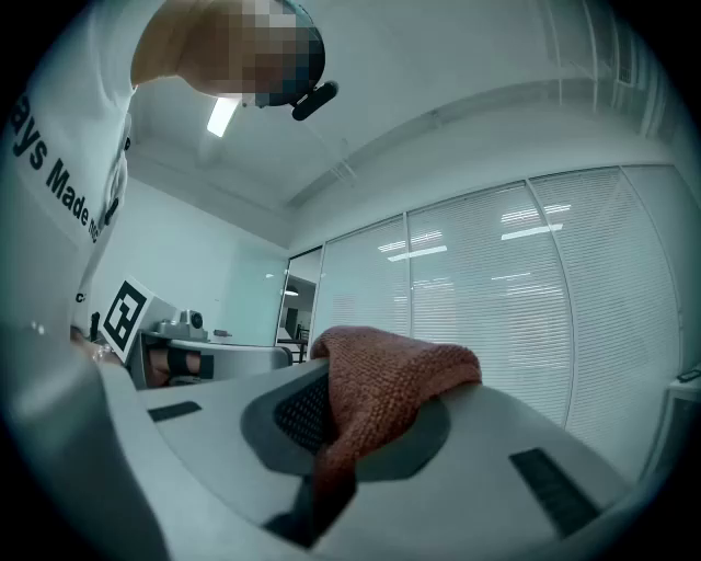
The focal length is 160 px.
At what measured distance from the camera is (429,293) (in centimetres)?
112.4

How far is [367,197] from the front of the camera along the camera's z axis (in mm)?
1792

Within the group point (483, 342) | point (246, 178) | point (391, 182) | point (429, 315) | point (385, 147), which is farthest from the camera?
point (246, 178)

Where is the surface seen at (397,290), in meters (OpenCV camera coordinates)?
(0.362, 0.102, 1.297)

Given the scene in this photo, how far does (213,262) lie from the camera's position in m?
1.747

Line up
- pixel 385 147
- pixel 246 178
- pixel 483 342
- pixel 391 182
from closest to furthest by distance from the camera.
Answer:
pixel 483 342 → pixel 391 182 → pixel 385 147 → pixel 246 178

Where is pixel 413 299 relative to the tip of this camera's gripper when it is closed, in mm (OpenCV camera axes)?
(468, 108, 1084)

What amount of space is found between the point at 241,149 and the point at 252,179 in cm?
55.5

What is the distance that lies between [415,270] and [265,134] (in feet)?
7.857

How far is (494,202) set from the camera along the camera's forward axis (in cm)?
94.3

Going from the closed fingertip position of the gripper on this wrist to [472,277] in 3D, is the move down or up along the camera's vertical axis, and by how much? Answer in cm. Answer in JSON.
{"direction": "up", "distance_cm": 5.6}

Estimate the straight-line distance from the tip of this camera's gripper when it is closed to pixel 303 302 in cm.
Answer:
314.0

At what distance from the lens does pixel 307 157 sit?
1924 millimetres

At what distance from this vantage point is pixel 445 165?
1.265m

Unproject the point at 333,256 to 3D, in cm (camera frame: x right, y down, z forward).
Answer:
(-21.4, -24.7, 190.4)

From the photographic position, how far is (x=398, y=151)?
170.1 cm

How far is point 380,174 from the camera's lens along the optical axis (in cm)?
177.0

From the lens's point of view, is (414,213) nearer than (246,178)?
Yes

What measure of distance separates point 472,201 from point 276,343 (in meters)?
2.873

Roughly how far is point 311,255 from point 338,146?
1.577 meters

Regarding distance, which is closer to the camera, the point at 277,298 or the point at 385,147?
the point at 385,147

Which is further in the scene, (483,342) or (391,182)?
(391,182)

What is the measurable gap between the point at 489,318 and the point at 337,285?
4.407 ft

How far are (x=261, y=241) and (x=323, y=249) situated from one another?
106.3 cm

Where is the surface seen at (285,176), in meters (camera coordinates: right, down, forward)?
(-1.031, -1.568, 2.228)

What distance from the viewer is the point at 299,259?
2603mm

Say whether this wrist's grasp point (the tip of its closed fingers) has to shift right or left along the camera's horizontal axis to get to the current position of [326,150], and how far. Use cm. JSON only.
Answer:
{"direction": "left", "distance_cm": 31.5}
